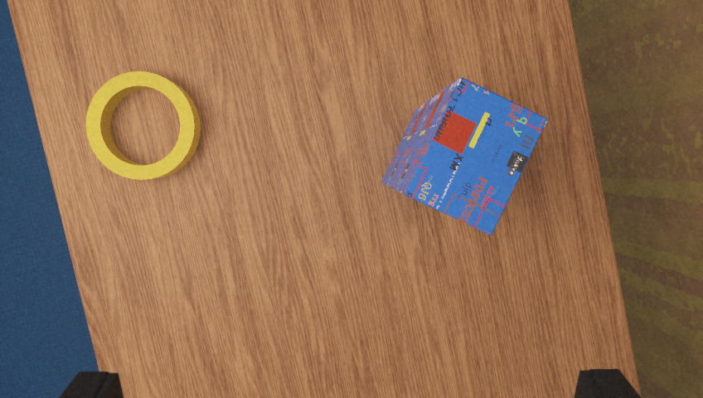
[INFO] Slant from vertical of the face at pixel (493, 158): 90 deg
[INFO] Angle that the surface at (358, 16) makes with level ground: 0 deg
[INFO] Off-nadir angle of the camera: 4 deg
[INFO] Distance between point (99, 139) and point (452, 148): 0.36 m
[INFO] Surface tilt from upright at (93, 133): 90 deg
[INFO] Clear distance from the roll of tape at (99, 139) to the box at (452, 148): 0.19 m
